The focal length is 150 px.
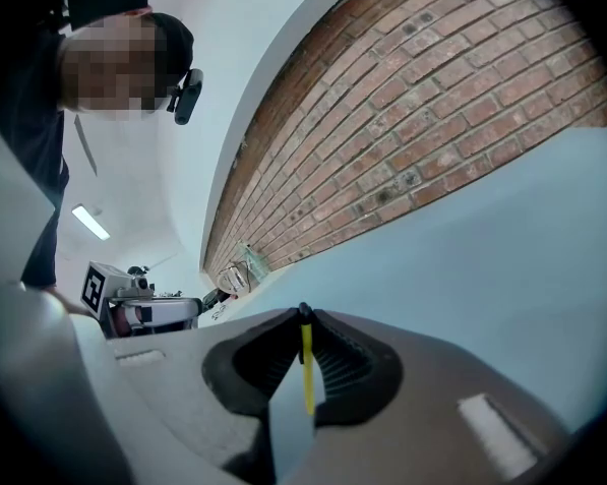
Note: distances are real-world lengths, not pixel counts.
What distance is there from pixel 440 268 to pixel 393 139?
35.4 cm

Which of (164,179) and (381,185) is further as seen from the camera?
(164,179)

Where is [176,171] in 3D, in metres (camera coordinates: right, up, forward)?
(-1.253, 0.682, 1.184)

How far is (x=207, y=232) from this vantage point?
1.444 m

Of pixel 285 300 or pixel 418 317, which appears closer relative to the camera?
pixel 418 317

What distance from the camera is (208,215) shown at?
3.653 ft

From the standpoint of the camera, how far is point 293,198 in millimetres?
653

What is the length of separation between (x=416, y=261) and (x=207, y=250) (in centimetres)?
246.4

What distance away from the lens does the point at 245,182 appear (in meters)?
0.806

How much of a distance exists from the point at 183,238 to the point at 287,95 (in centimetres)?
302.7

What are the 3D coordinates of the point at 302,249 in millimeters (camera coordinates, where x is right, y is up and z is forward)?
(-5, -36, 771)

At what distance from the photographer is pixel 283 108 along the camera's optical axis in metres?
0.464

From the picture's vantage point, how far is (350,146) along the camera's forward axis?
413 mm

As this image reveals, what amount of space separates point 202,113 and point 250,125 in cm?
28.8

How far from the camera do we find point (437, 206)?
30.9 centimetres

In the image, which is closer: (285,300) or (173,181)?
(285,300)

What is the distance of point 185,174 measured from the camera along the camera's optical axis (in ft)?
3.393

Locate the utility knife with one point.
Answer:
[306, 370]
